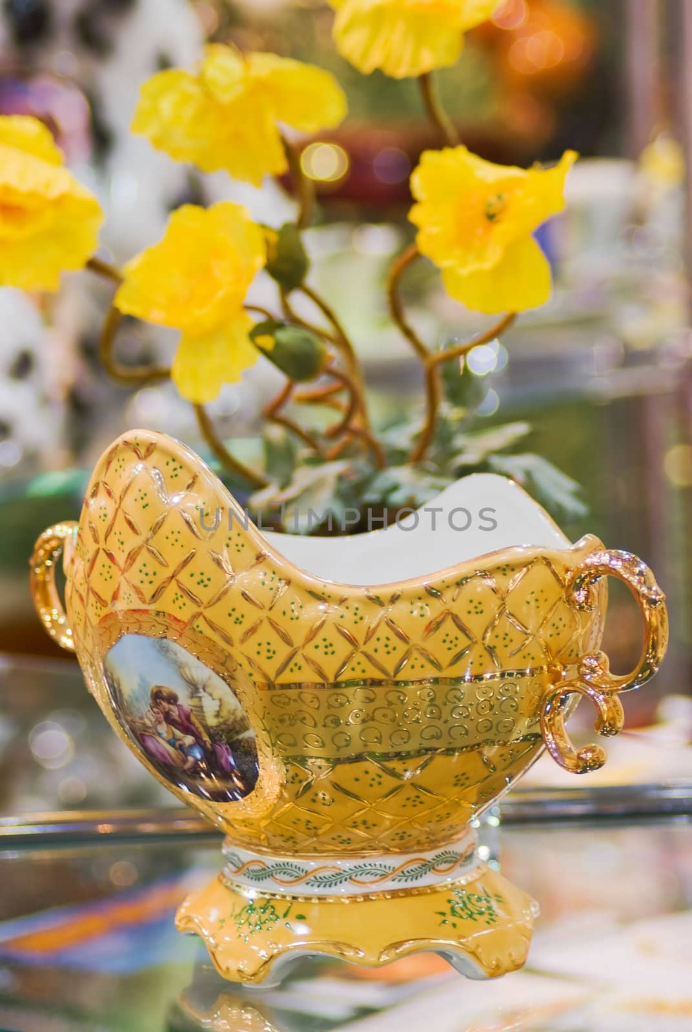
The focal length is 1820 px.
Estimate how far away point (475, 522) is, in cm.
95.1
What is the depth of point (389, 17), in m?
0.918
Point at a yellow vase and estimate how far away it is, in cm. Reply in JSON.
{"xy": [337, 694], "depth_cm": 78.8}
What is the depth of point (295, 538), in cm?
96.9
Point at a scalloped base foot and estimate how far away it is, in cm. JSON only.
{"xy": [365, 927], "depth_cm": 84.6}
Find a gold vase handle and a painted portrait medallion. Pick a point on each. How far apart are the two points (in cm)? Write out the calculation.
Gold vase handle: pixel (598, 663), depth ≈ 80.8 cm
Painted portrait medallion: pixel (182, 717), depth ≈ 81.6 cm
Gap across the image ≈ 18.7 cm
Depth gap = 81.6 - 80.8 = 0.8 cm
Straight-line distance = √(gap across the image² + depth gap²) = √(18.7² + 0.8²) = 18.7 cm
